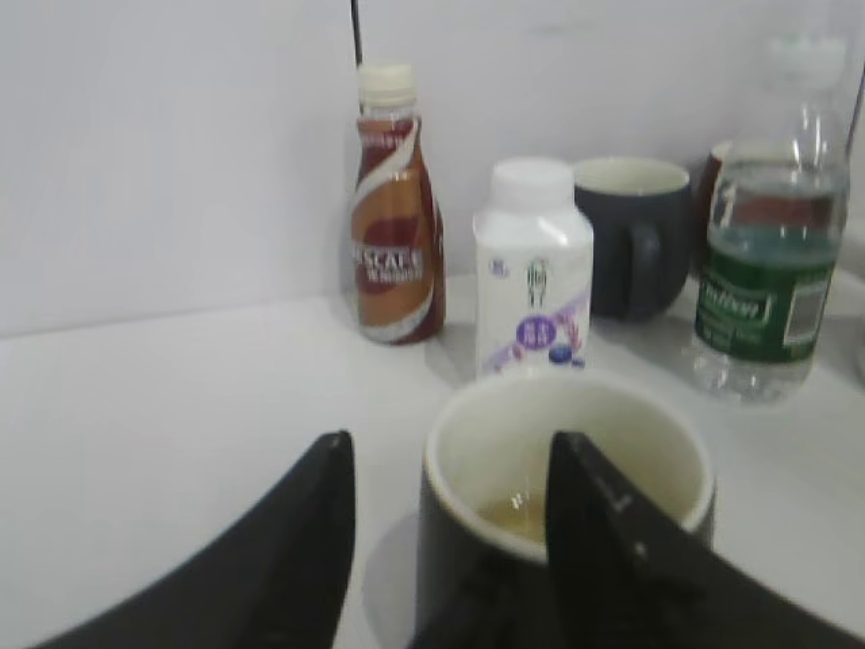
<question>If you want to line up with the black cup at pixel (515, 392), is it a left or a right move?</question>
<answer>Right</answer>
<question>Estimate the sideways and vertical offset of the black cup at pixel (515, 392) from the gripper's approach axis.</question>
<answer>Right by 0.9 inches / down by 1.1 inches</answer>
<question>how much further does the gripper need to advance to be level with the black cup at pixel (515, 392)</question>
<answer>Approx. 3.6 inches</answer>
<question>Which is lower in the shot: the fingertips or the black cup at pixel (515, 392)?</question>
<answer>The fingertips</answer>
